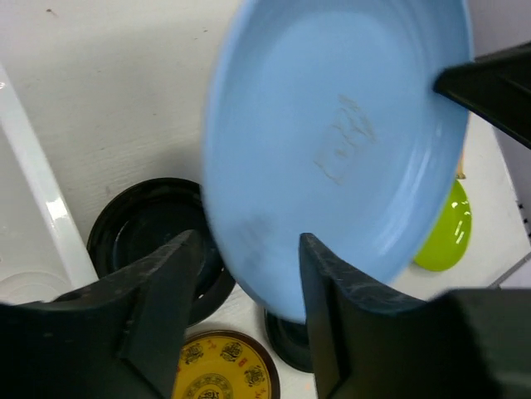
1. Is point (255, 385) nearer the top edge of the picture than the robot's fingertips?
no
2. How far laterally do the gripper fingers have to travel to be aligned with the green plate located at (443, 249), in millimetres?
278 to the right
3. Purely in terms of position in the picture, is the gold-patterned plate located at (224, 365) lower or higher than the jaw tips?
lower
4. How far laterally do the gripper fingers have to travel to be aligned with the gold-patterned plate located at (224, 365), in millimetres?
32 to the left
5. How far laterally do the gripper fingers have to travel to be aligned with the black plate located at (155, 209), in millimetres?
100 to the left
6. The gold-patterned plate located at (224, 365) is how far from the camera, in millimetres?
348
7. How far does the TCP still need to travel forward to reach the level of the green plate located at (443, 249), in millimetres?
171
